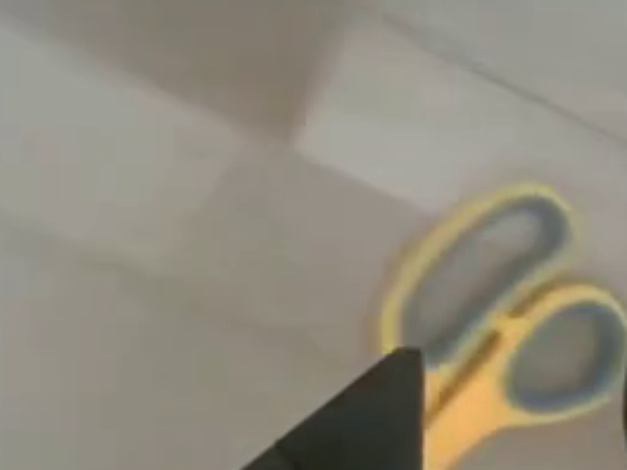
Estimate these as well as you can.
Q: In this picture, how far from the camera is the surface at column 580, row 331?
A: about 23.8 cm
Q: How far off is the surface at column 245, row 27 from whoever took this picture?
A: about 23.1 cm
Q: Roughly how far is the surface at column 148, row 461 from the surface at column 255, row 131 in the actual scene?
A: about 9.7 cm
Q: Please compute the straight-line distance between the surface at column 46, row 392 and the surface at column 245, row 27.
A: about 11.5 cm
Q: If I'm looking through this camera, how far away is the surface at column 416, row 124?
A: about 23.5 cm
